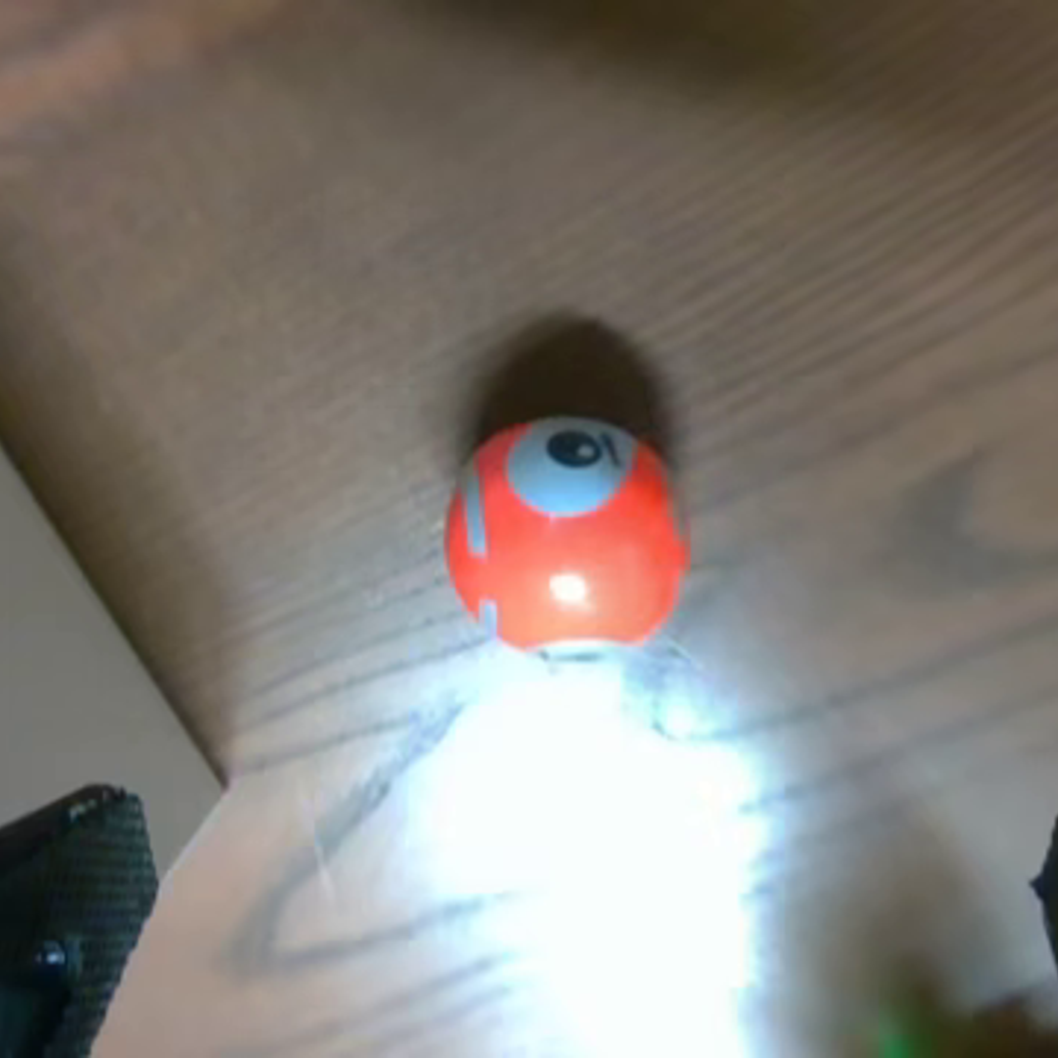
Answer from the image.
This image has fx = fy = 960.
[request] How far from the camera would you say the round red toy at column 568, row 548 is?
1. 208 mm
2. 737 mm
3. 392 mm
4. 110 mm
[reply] 1. 208 mm
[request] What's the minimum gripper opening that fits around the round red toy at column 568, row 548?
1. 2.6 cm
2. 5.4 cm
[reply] 2. 5.4 cm
